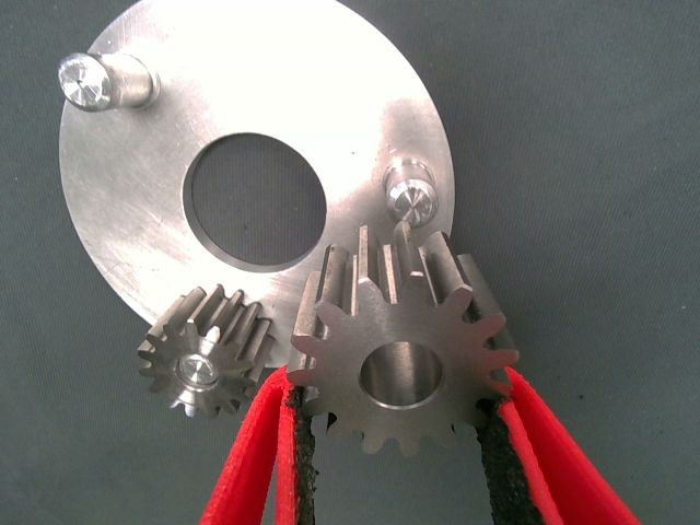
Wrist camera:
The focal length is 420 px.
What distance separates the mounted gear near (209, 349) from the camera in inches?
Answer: 5.5 inches
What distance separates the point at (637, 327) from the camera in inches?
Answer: 6.4 inches
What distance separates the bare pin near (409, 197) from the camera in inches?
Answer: 4.9 inches
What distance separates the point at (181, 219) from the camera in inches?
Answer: 5.9 inches
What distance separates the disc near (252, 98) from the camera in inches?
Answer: 5.2 inches
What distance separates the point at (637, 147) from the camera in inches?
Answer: 5.4 inches
